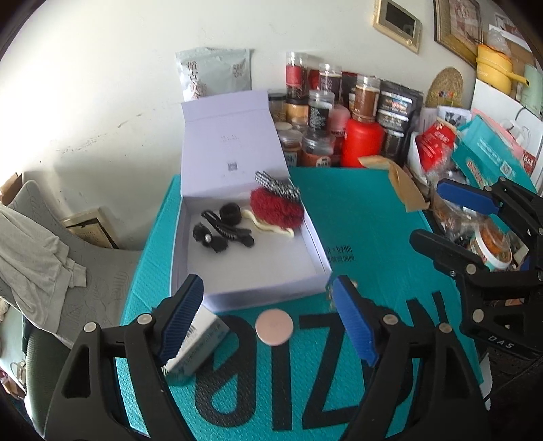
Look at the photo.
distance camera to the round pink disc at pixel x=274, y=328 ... 252 millimeters
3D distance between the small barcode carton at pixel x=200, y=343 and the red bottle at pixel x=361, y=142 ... 516 millimeters
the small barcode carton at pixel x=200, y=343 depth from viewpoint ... 202 millimeters
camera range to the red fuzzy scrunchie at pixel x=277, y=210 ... 352 millimeters
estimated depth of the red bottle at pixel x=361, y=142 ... 453 millimeters
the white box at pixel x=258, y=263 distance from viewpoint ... 350 millimeters
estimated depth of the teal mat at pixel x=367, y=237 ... 381 millimeters
